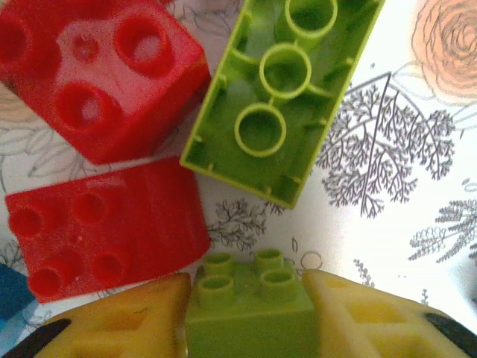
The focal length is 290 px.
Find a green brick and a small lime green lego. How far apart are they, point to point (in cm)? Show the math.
Green brick: pixel (250, 309), depth: about 7.1 cm
Small lime green lego: pixel (292, 54), depth: about 7.3 cm
Gap across the image: about 6.5 cm
Depth gap = 7.3 - 7.1 = 0.2 cm
Distance = sqrt(gap across the image^2 + depth gap^2) = sqrt(6.5^2 + 0.2^2) = 6.5 cm
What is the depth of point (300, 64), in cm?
7.5
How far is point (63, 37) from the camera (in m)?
0.05
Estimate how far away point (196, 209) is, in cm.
9.1
